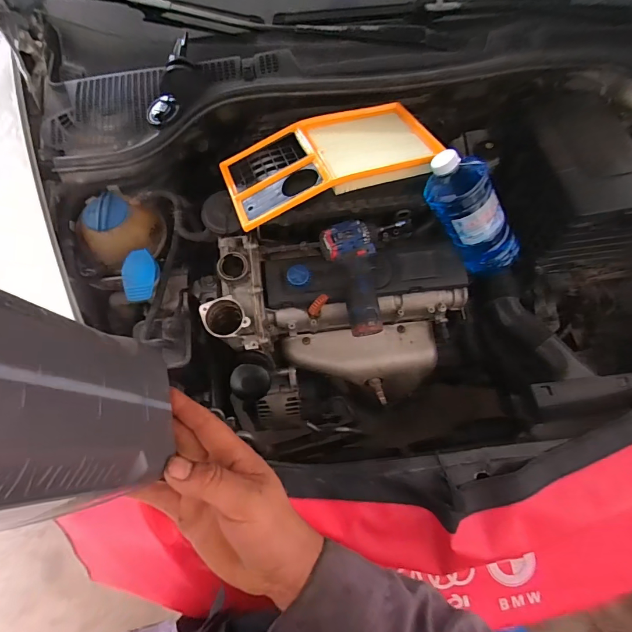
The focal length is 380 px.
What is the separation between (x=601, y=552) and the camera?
0.704 meters

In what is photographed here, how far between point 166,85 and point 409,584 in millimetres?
832

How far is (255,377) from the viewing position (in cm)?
69.2

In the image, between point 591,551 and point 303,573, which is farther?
point 591,551

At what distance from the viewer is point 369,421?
142.1 centimetres

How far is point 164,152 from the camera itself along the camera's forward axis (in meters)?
0.789

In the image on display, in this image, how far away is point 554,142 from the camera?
76.9 cm

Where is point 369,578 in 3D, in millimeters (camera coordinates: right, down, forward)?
(41, 200, 293)

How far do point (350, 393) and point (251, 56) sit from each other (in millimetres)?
766

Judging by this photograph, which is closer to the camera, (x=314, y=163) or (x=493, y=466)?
(x=493, y=466)

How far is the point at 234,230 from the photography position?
718mm

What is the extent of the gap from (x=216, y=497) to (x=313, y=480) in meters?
0.341

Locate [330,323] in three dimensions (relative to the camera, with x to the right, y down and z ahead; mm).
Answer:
(28, 14, 742)

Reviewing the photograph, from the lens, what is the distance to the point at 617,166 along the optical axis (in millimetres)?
698

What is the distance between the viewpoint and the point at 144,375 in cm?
26.6

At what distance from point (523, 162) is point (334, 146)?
43.0 centimetres

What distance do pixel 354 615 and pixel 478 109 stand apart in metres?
0.953

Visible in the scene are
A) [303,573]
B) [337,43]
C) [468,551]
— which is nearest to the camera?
[303,573]

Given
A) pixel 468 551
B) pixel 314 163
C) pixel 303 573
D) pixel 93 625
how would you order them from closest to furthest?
pixel 303 573 < pixel 468 551 < pixel 314 163 < pixel 93 625

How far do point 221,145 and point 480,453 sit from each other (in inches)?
31.60

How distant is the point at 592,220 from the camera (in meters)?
0.706

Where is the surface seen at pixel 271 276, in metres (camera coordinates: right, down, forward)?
(-0.083, -0.074, 0.712)
